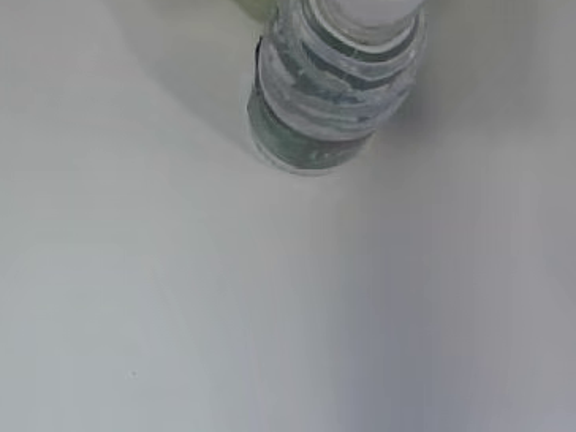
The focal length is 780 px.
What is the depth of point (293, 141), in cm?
32.6
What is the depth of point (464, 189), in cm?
39.7
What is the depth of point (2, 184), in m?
0.387
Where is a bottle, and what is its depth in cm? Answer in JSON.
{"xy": [342, 45], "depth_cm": 25.2}
